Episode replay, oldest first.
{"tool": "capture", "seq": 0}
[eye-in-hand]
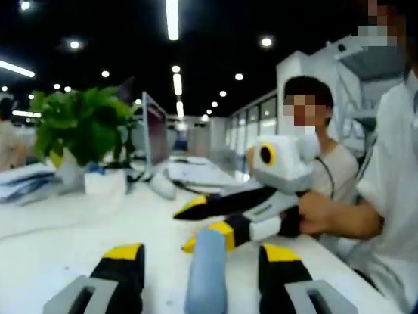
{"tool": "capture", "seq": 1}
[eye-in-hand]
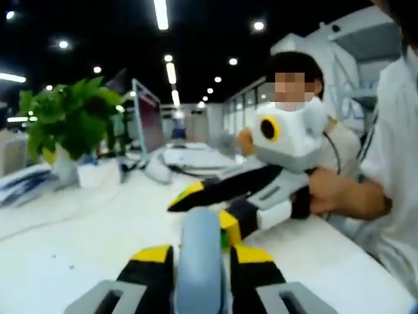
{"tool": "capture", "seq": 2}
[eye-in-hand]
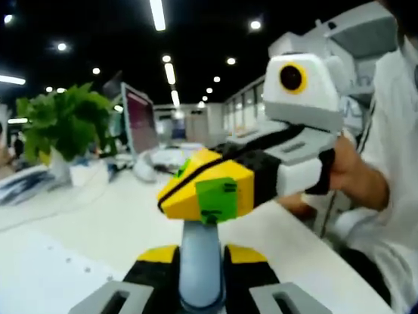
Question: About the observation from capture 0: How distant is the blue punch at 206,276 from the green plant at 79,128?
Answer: Approximately 34.8 centimetres

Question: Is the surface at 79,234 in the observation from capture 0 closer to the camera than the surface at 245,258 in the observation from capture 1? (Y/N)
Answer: N

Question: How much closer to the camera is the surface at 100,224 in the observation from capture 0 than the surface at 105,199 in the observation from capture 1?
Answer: 4.4 centimetres

